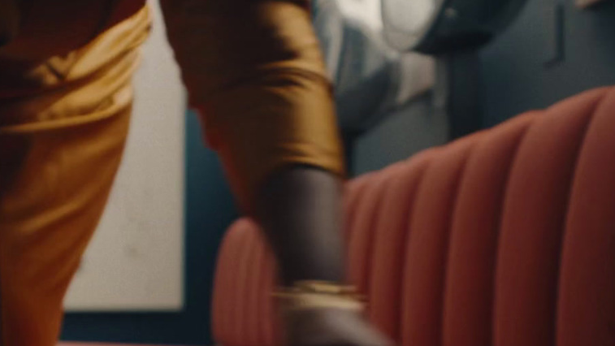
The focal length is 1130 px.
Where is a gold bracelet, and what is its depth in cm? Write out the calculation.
Pixel: (319, 297)
Endpoints: (273, 295), (362, 300)
Span in pixels = √((362 − 273)² + (300 − 295)²) = 89 px
Actual span ≈ 6.3 cm
Distance from the camera = focal length × actual span / span in pixels = 1130 × 6.3 / 89 = 80.0 cm
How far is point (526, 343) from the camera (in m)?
1.219
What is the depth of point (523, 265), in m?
1.232
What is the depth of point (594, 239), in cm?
109.6
